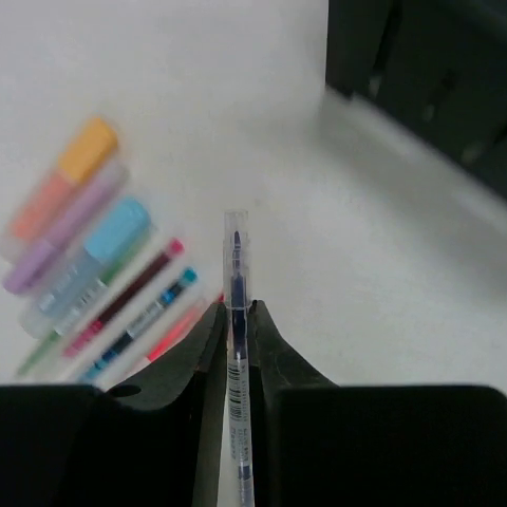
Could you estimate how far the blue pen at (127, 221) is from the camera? 10.5 inches.
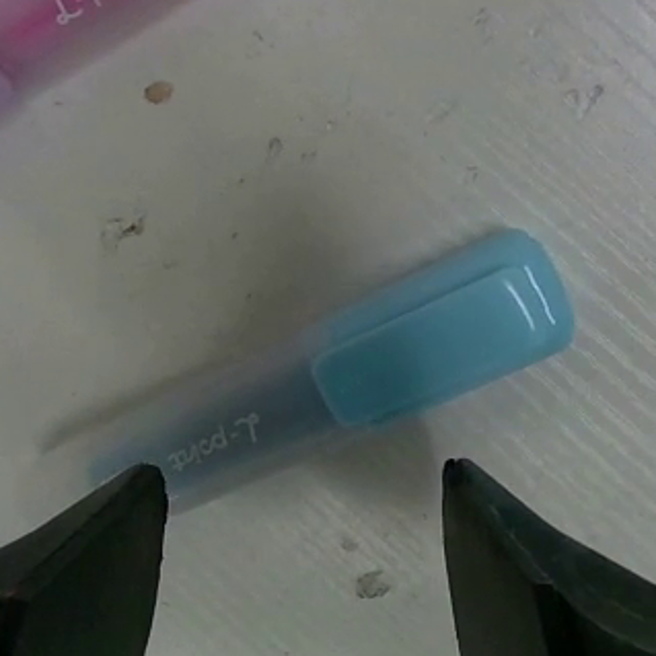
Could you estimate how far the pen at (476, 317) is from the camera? 5.4 inches.
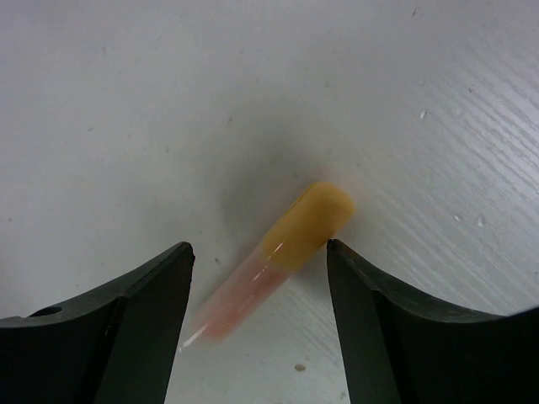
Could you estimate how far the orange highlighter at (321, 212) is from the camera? 5.9 inches.
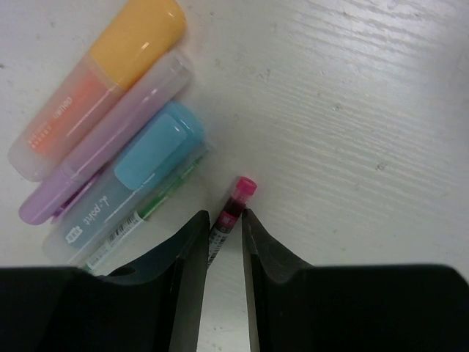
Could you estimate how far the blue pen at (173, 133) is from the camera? 5.0 inches.
